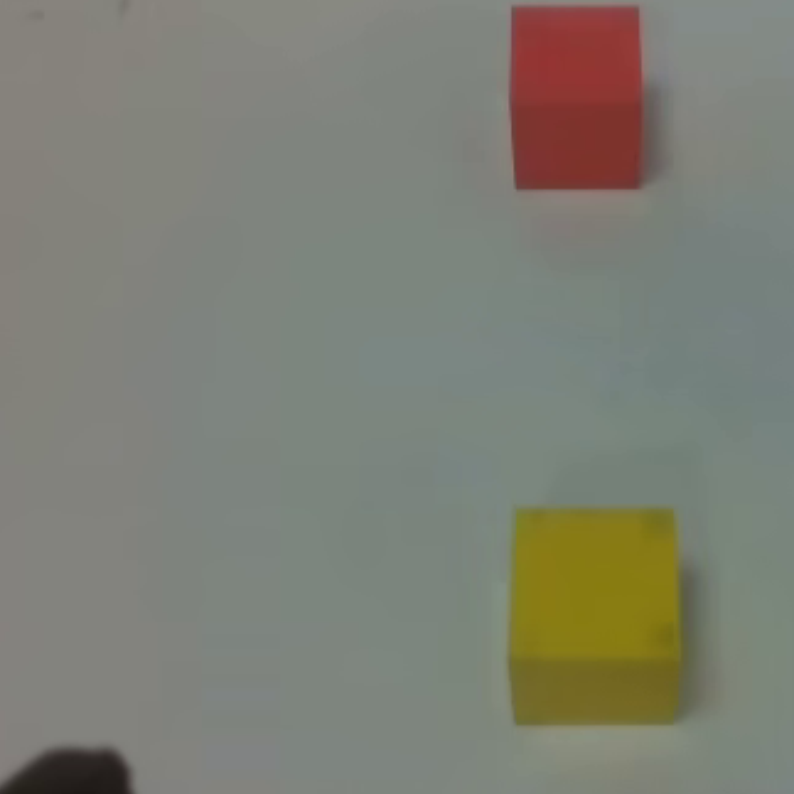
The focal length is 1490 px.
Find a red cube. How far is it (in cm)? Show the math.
Pixel: (576, 92)
Edges: (576, 8), (576, 188)
Size in the image = 188 - 8 = 180 px
Physical size ≈ 5.4 cm
Distance from the camera = focal length · physical size / size in the image = 1490 · 5.4 / 180 = 44.7 cm
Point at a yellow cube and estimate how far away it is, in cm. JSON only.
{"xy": [591, 613], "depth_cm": 34.6}
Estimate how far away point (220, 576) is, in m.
0.392
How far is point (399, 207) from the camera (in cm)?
47.0
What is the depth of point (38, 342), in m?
0.436
